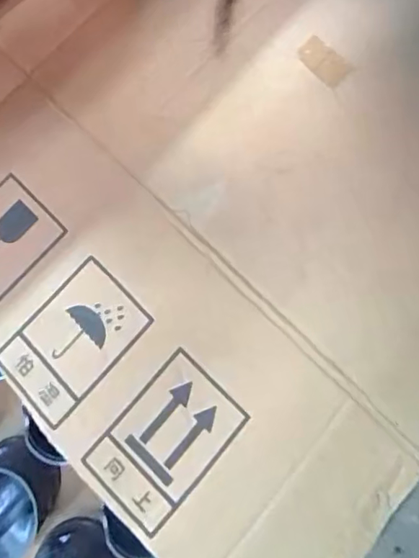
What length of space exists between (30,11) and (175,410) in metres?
0.45

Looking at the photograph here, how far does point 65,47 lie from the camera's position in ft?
1.65

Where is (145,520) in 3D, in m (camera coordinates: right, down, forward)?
(-0.058, 0.195, 0.507)

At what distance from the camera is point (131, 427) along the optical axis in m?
0.50

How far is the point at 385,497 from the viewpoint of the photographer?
20.66 inches

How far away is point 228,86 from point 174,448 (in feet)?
1.17

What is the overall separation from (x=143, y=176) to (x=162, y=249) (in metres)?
0.08

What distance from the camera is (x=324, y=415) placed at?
0.51m

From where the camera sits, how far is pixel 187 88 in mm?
494

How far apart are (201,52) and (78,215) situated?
0.735ft

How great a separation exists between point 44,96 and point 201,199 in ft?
0.69

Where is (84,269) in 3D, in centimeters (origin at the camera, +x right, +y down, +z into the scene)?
(-12.7, -1.7, 50.1)

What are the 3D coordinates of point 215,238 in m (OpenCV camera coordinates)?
(0.006, -0.047, 0.496)

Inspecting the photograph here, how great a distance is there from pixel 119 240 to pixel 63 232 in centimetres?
5.9

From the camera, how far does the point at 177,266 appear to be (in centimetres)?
49.8

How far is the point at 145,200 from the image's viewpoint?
494 mm

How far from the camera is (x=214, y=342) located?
1.639 feet

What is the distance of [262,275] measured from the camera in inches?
19.50
